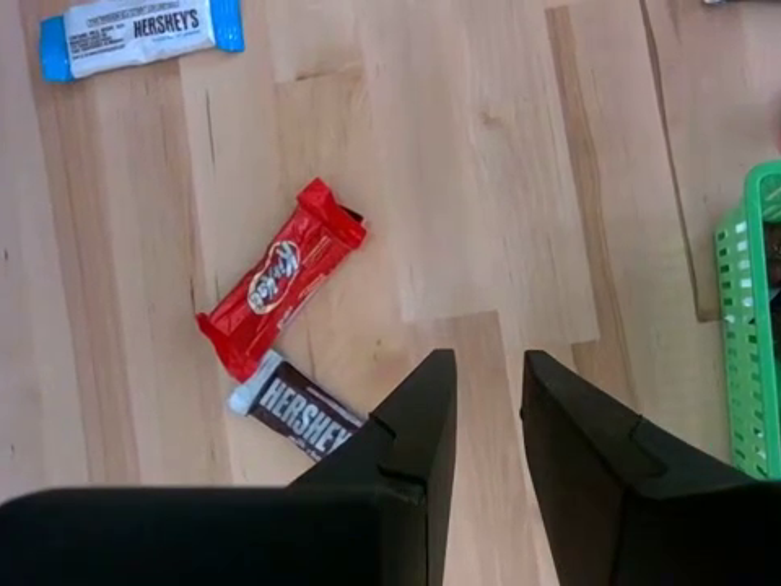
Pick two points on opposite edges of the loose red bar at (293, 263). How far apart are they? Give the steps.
True size: about 8.6 cm
Edges: (217, 355), (342, 205)
Size in pixels = sqrt((342 - 217)^2 + (355 - 205)^2) = 195 px
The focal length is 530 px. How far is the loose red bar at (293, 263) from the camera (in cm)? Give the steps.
Distance from the camera = focal length * true size / size in pixels = 530 * 8.6 / 195 = 23.4 cm
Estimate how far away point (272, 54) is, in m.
0.252
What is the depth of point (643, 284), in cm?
23.8
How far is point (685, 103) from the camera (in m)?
0.240
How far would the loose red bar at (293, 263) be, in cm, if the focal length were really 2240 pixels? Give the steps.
Distance from the camera = focal length * true size / size in pixels = 2240 * 8.6 / 195 = 98.8 cm
